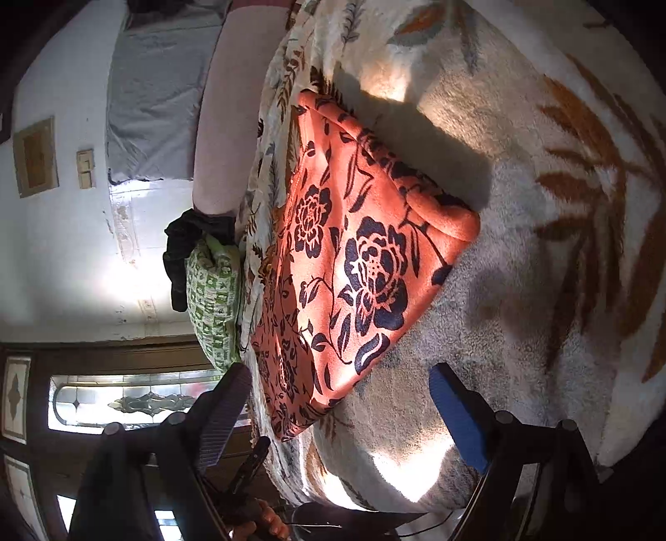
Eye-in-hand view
For the spot at <386, 289> versus the spot at <154, 259>, the deeper object is the spot at <154, 259>.
Depth-wise, the spot at <122, 237> exceeds the spot at <530, 208> by 73.2 cm.
A string stretched from the spot at <407, 266> to the spot at <530, 208> would measure 6.8 cm.
The spot at <407, 266> has a depth from the camera of 12.4 cm.
The front-to-back separation from the spot at <452, 279> back to the spot at <412, 437> is 2.7 cm.
The vector from the spot at <412, 437> to the spot at <154, 259> has a length of 127.1 cm.
Straight-line distance, the spot at <386, 289> to the spot at <452, 279>: 3.8 cm.
